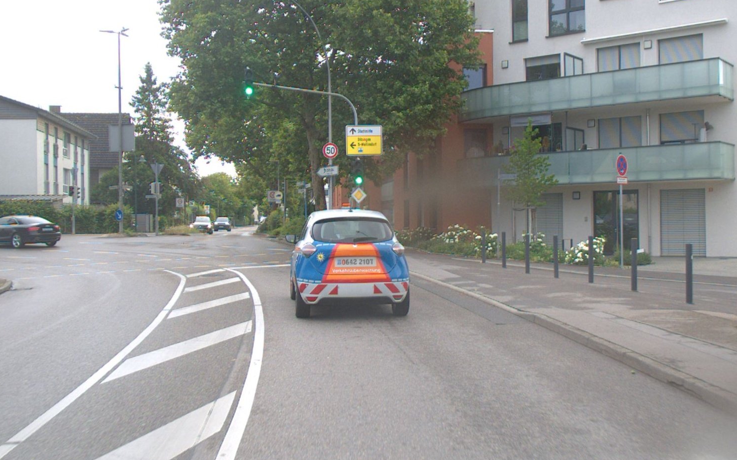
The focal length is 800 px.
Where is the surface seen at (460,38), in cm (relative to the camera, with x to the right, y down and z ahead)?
(368, -728, 3193)

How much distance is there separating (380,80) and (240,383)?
91.9ft

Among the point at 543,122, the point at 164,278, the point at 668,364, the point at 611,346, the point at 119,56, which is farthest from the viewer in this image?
the point at 119,56

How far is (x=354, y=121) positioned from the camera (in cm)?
3212

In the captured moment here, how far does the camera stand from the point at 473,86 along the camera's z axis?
121 feet

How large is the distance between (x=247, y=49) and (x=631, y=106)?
1530 cm

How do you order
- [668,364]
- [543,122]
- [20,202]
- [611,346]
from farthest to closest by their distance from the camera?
[20,202], [543,122], [611,346], [668,364]

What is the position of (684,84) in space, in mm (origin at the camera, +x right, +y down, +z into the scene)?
(11678, -5151, 29449)

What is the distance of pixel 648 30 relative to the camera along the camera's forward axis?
1256 inches

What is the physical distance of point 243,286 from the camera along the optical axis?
56.5ft

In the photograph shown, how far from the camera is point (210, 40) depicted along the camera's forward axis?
31449 millimetres

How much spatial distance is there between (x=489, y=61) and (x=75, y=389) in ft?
103

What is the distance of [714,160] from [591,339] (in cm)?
2214

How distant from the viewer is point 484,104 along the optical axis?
114ft

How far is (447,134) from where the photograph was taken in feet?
119

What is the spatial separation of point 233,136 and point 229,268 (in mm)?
37034

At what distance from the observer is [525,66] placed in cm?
3574

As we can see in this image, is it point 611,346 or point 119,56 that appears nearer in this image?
point 611,346

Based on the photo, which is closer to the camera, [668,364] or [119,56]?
[668,364]

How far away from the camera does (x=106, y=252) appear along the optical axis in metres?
32.2

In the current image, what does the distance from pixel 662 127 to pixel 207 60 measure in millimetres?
17979

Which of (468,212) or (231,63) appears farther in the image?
(468,212)

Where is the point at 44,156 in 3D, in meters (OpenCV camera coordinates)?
(-23.59, -5.07, 58.59)
